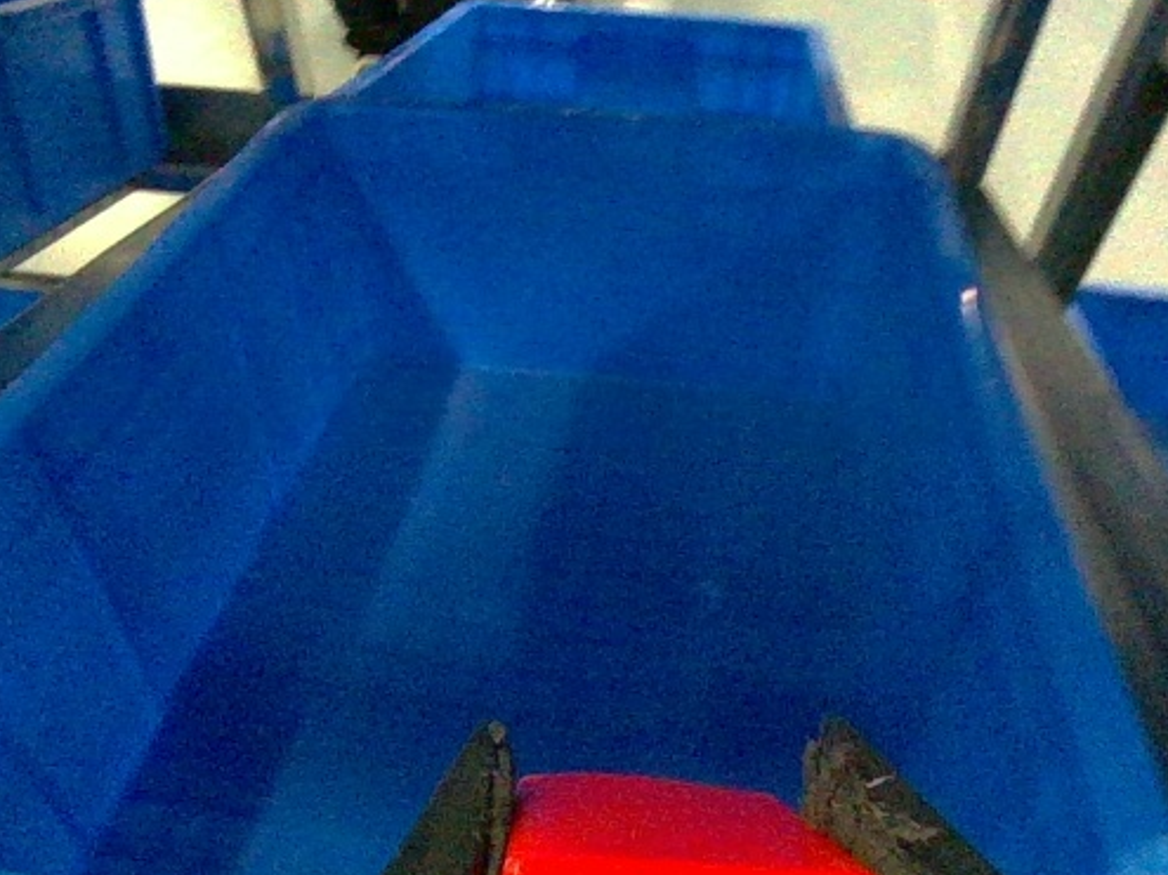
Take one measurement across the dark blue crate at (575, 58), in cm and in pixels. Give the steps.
Real span ≈ 33.0 cm
Endpoints: (399, 50), (833, 71)
Span in the image = √((833 − 399)² + (71 − 50)²) = 435 px
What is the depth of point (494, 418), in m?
0.569
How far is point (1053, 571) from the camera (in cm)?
25.8
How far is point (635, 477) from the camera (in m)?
0.532
